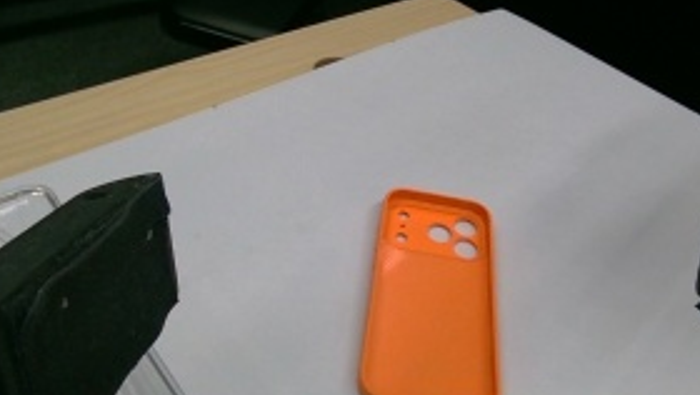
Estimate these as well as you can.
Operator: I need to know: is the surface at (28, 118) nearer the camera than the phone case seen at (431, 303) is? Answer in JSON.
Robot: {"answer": false}
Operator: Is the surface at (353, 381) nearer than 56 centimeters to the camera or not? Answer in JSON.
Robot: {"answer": true}
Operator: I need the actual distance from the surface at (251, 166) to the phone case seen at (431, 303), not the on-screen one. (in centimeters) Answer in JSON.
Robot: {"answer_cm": 16.3}
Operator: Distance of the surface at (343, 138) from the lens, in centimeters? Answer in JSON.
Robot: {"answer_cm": 42.9}
